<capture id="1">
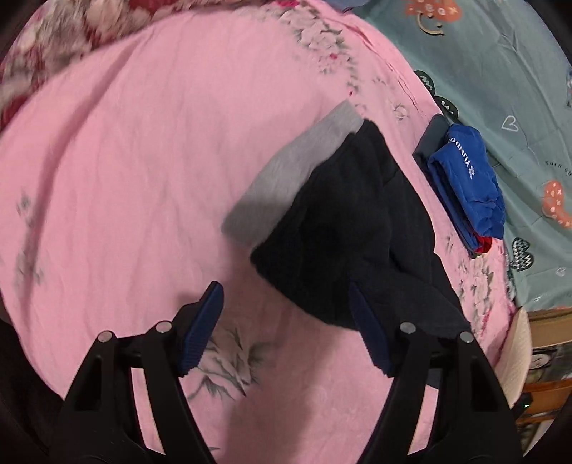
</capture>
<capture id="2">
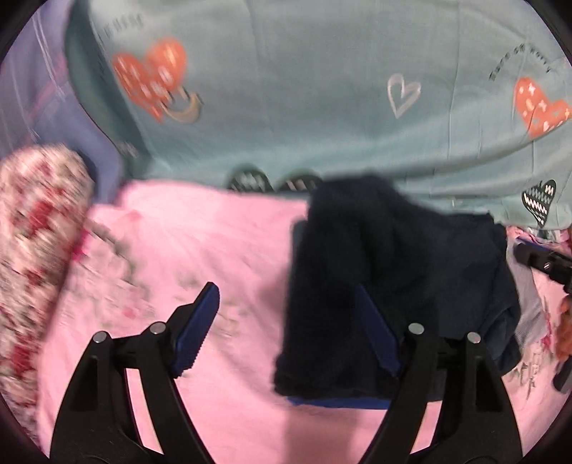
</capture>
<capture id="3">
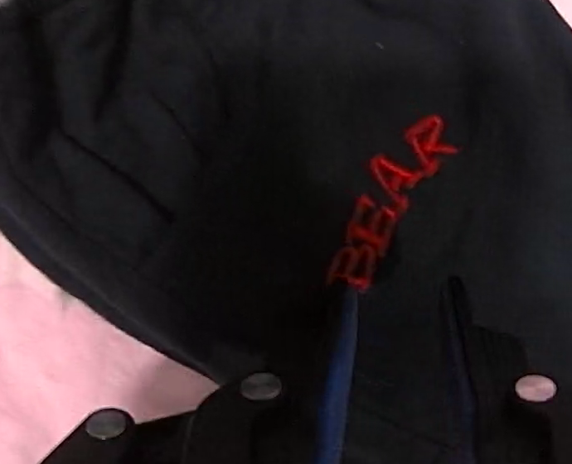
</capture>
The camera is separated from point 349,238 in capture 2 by 13.9cm.
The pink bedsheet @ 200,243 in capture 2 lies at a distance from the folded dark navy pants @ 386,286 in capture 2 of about 23.9cm.
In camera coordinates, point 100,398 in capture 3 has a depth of 12.8cm.
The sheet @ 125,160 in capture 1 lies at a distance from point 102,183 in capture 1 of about 2.8cm.
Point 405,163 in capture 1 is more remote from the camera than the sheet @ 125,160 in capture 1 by 13.8cm.
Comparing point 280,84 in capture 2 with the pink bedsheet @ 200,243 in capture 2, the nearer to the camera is point 280,84 in capture 2.
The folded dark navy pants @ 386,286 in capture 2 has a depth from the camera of 12.7cm.
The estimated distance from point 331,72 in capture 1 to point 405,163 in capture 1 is 17.7cm.
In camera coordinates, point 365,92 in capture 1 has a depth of 28.7cm.
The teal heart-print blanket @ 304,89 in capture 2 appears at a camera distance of 22.5cm.
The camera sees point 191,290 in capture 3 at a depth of 11.9cm.
